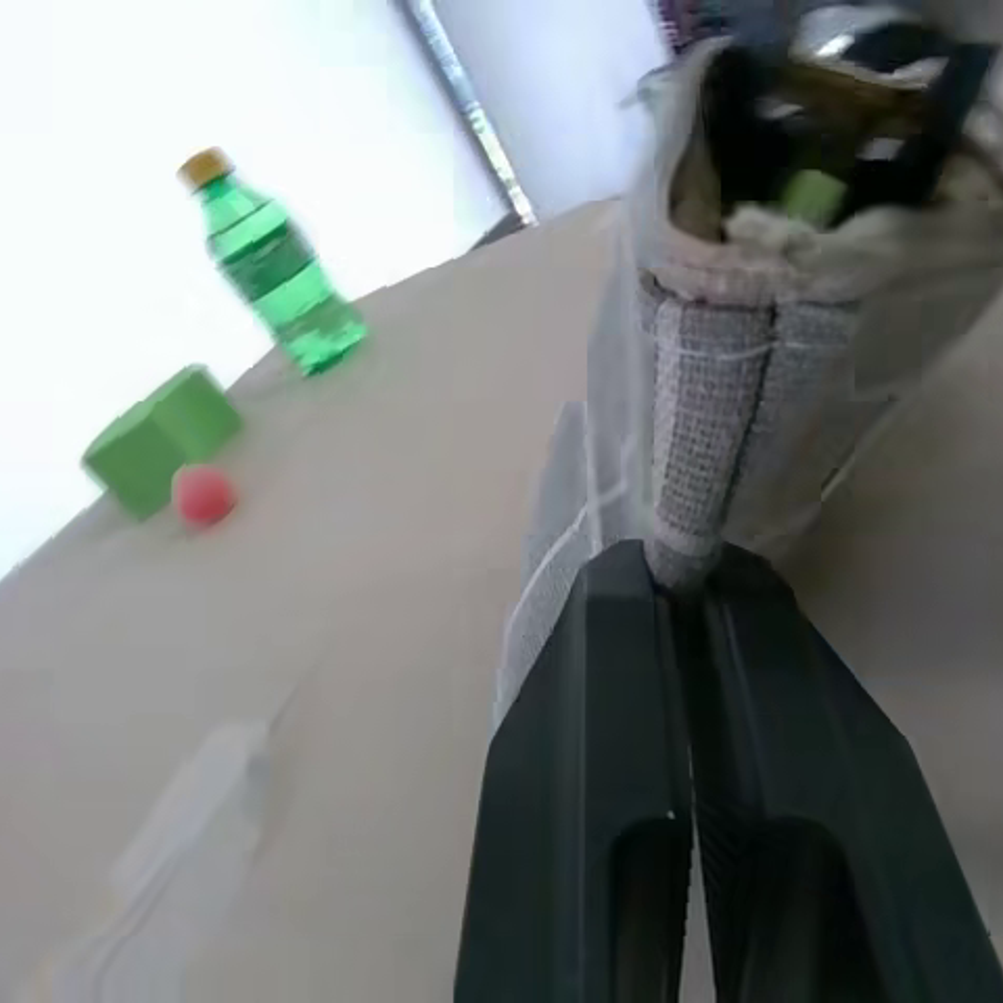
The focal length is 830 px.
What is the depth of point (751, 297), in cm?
6.2
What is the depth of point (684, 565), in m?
0.078
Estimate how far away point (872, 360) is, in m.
0.068
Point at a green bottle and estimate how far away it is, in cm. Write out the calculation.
Position in the image: (255, 241)
Edge pixels: (233, 283), (298, 234)
Size in the image = √((298 - 233)² + (283 - 234)²) = 81 px
Physical size ≈ 5.9 cm
Depth = focal length · physical size / size in the image = 830 · 5.9 / 81 = 60.5 cm
